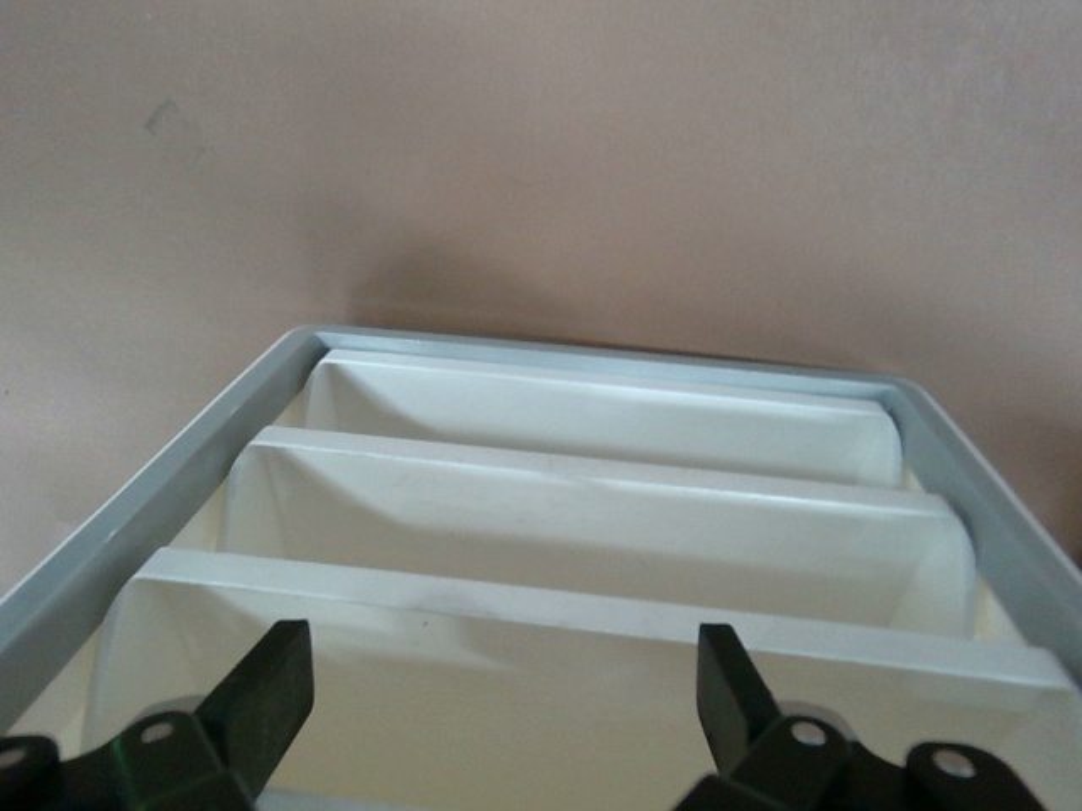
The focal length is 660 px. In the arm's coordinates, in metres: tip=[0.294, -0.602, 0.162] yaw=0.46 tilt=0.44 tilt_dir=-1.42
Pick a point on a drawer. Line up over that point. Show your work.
Drawer: pixel (509, 666)
Where the gripper would land: (509, 639)
Gap right in the picture ~ 0.000 m
Gap up in the picture ~ -0.010 m
Picture right, in the arm's axes = (cos(yaw), sin(yaw)) = (cos(0.46), sin(0.46)) = (0.896, 0.444)
Picture up, in the arm's axes = (-sin(yaw), cos(yaw)) = (-0.444, 0.896)
Move = gap right * picture right + gap up * picture up = 0.000 * (0.896, 0.444) + (-0.010) * (-0.444, 0.896) = (0.004, -0.009) m
Target = tip + move = (0.294, -0.602) + (0.004, -0.009) = (0.298, -0.611) m
Length of the move = sqrt(0.004**2 + (-0.009)**2) = 0.010 m
Lined up already (within 0.02 m)? 0.010 < 0.02, so yes
